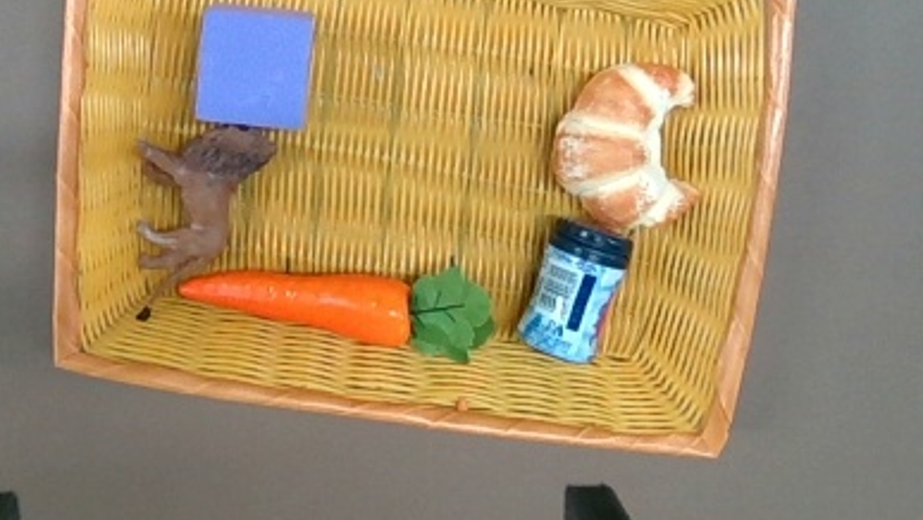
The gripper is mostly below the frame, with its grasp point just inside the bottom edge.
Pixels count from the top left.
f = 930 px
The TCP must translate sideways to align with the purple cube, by 4.2 cm left.
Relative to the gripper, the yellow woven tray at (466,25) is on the right.
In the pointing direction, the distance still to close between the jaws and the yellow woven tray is 40.3 cm.
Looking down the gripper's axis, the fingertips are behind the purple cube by 34.5 cm.
